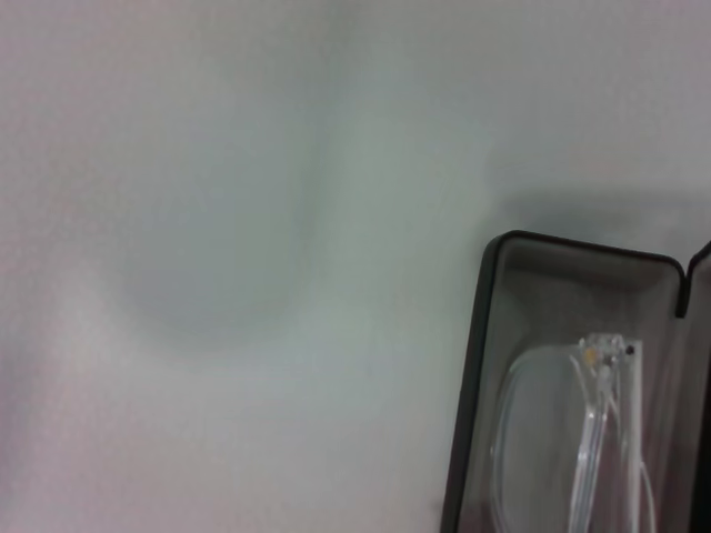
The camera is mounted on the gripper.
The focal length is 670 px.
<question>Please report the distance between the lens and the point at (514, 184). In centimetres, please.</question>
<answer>About 25.2 centimeters.</answer>
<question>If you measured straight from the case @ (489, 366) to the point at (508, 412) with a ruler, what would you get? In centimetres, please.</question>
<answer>Roughly 1.8 centimeters in a straight line.</answer>
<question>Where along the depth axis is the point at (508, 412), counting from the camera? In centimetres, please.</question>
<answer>I'd estimate 24.3 centimeters.</answer>
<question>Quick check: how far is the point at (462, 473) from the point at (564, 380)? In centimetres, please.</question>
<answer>I'd say 4.9 centimeters.</answer>
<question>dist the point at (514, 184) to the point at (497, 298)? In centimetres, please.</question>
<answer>Roughly 4.4 centimeters.</answer>
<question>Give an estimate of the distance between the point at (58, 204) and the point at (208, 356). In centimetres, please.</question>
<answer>7.2 centimeters</answer>
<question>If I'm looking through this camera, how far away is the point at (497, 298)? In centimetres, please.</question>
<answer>Depth: 24.4 centimeters.</answer>
